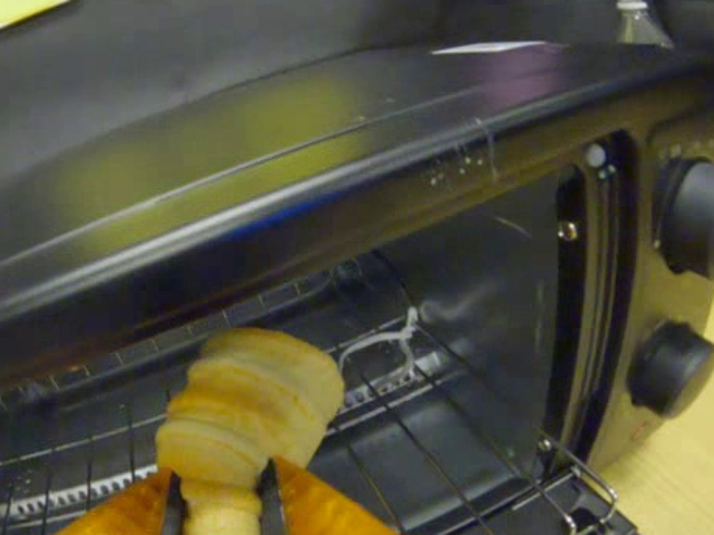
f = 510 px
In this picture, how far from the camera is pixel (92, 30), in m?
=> Roughly 0.382 meters.
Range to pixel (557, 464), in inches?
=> Looks like 7.1 inches.
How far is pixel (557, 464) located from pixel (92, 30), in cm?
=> Best guess: 51.2 centimeters.
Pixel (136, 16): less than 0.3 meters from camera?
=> Nope.
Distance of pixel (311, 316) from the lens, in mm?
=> It's about 296 millimeters away.
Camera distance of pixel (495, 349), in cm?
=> About 19.9 centimeters.
